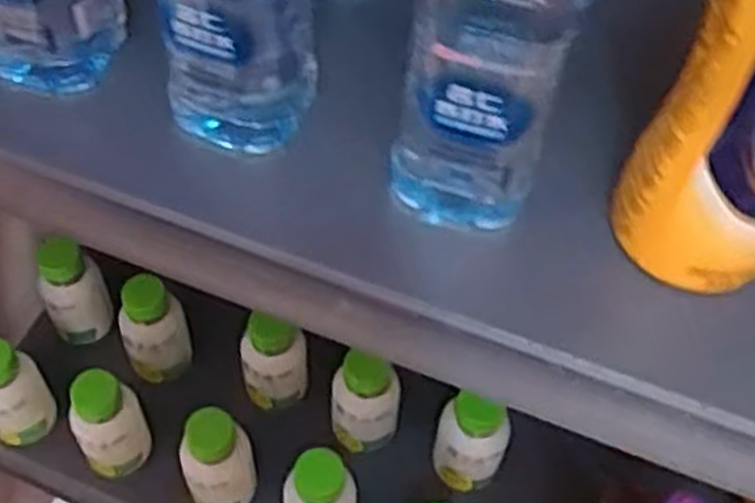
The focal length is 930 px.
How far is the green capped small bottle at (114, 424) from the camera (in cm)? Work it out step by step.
Edges: (85, 369), (130, 474)
Actual size ≈ 9.9 cm
Apparent size = sqrt((130 - 85)^2 + (474 - 369)^2) = 114 px
Distance = focal length * actual size / apparent size = 930 * 9.9 / 114 = 80.8 cm
